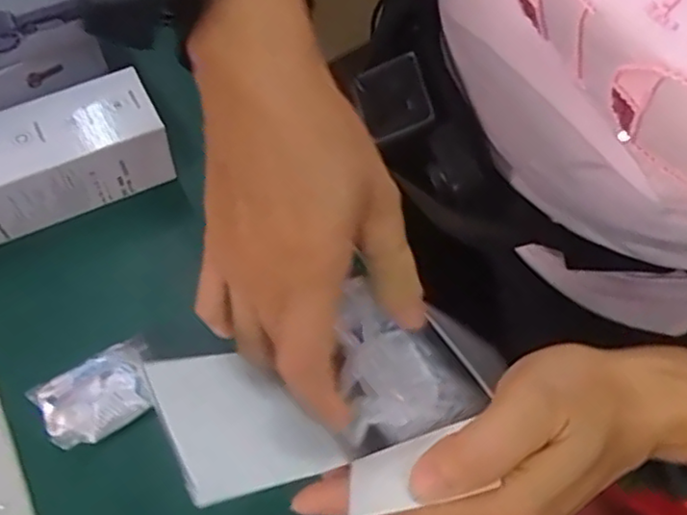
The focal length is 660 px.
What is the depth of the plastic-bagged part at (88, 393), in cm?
46.9
